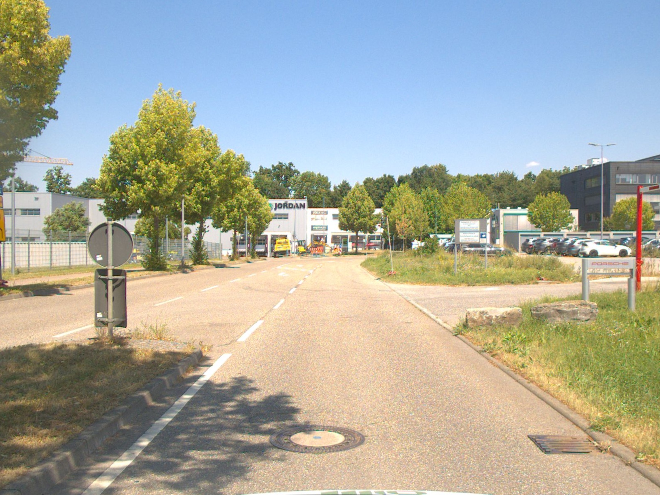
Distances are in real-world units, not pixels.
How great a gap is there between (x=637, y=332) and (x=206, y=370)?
21.2ft

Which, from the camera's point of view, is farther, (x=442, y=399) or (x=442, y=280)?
(x=442, y=280)

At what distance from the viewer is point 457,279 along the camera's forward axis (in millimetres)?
27242

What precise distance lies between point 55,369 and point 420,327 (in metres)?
7.57

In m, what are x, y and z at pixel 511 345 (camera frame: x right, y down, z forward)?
(2.59, 1.34, 9.50)

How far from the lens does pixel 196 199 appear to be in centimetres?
4307

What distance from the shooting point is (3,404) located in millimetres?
5696

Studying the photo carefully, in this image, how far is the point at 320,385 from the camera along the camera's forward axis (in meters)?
7.35

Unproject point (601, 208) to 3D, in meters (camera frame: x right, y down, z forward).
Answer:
(26.20, -3.60, 63.93)

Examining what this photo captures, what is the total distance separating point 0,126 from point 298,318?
10133 mm

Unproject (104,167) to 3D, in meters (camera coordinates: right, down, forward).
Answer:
(-11.41, -3.86, 33.80)

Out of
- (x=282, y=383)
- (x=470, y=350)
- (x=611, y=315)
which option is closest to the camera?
(x=282, y=383)

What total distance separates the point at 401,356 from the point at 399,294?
44.5 feet

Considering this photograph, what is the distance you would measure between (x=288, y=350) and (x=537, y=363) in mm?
3598

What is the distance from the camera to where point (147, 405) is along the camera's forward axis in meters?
6.25

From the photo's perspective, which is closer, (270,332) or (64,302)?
(270,332)

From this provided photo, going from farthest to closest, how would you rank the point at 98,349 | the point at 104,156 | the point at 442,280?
the point at 104,156 > the point at 442,280 > the point at 98,349

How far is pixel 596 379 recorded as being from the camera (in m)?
7.35

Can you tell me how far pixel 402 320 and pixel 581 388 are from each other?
7.69 meters

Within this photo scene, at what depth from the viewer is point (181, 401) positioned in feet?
21.7

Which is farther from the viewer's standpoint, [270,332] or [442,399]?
[270,332]

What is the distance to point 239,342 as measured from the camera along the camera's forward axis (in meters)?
10.5

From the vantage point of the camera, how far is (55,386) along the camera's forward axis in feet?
21.1
